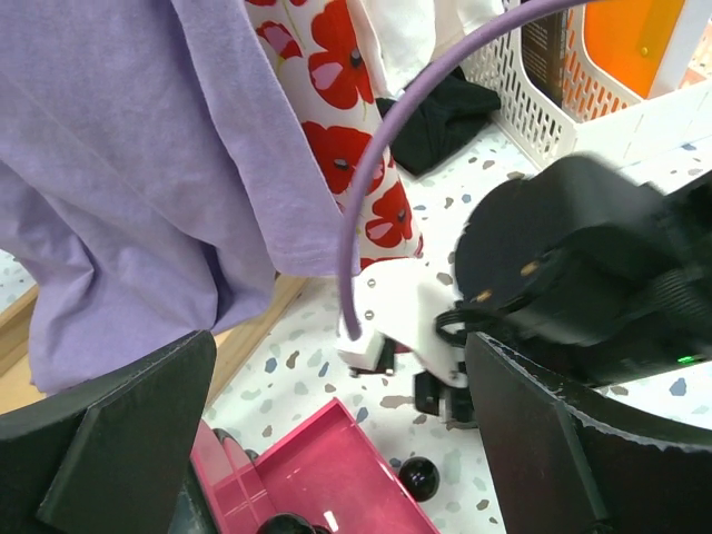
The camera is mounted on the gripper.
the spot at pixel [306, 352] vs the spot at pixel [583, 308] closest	The spot at pixel [583, 308]
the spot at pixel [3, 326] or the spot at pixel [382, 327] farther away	The spot at pixel [3, 326]
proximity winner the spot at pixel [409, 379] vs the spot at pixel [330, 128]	The spot at pixel [330, 128]
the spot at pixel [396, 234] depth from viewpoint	33 cm
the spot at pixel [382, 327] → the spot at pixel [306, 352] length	23 cm
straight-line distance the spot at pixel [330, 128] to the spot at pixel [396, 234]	10 cm
